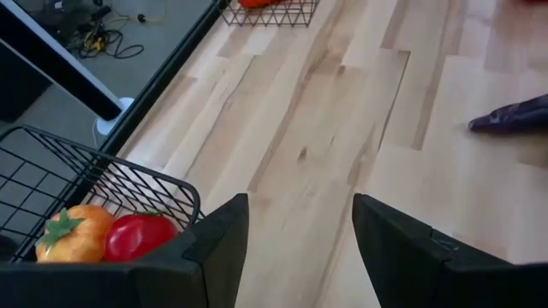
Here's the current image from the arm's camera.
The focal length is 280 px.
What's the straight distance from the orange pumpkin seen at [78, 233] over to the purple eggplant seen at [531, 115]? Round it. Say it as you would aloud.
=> forty-eight centimetres
